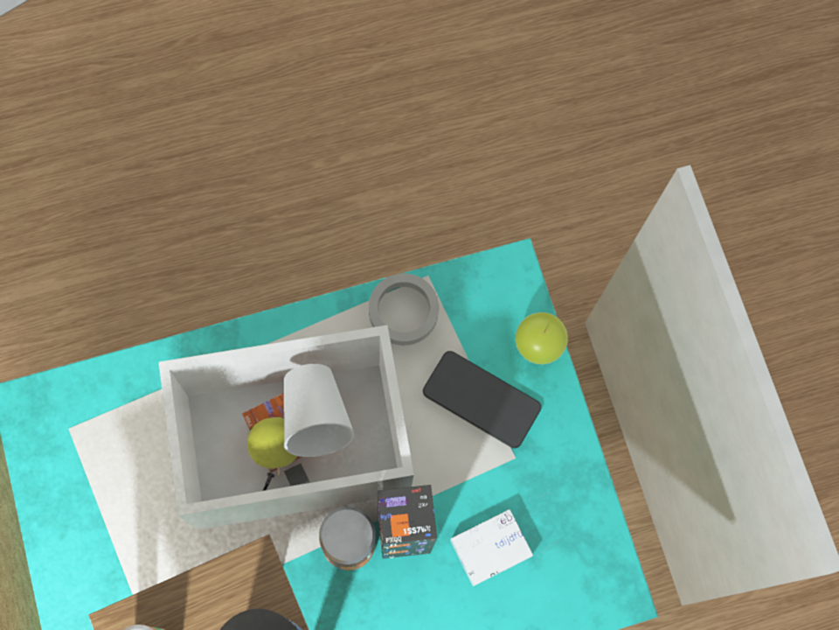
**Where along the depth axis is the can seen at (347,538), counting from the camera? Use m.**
1.62 meters

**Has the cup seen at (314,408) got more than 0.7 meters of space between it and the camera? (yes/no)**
yes

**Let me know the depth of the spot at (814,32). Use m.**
2.78 meters

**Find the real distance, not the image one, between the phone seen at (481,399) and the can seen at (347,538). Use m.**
0.30 meters

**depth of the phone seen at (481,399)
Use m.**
1.78 meters

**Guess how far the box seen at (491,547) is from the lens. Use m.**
1.71 meters

